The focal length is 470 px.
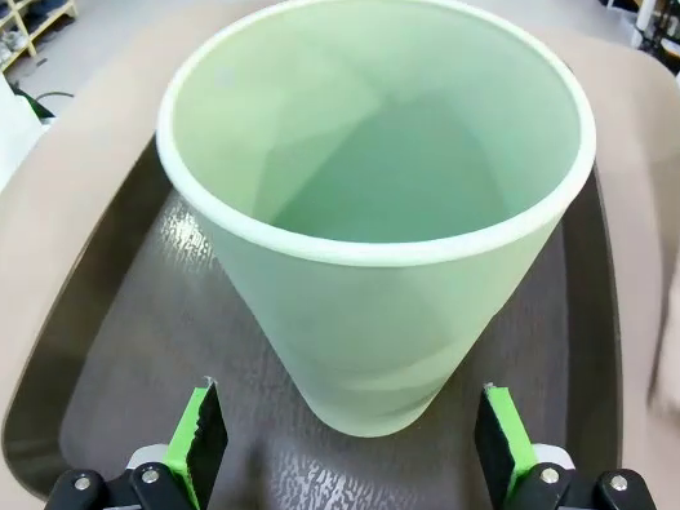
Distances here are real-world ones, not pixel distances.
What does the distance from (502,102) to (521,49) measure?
0.02m

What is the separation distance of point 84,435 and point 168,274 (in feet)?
0.34

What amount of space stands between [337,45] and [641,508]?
13.5 cm

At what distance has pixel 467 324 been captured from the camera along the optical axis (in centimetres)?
9.5

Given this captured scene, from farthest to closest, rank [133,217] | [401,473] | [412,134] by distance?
[133,217]
[401,473]
[412,134]

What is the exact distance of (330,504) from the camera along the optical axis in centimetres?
18.3

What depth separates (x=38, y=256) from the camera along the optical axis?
0.27 m

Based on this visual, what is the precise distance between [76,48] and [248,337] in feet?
8.98

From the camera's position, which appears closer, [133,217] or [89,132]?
[133,217]

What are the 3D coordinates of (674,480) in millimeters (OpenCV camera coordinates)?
(163, 110, 168)

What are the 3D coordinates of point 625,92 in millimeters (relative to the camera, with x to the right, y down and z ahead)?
(248, -143, 340)

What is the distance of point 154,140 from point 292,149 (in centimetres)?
19.8

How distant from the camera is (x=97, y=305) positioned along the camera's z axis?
24.0 centimetres

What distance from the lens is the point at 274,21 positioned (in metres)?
0.11

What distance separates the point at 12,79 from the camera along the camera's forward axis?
2127mm

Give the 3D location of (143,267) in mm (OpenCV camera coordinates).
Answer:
(-115, 7, 259)

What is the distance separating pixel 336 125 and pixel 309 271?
0.245 feet

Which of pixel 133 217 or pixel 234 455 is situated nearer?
pixel 234 455

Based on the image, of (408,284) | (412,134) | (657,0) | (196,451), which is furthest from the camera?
(657,0)

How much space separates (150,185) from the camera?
11.08 inches

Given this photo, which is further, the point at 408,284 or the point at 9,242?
the point at 9,242

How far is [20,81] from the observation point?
209.0cm

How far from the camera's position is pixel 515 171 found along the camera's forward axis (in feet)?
0.37
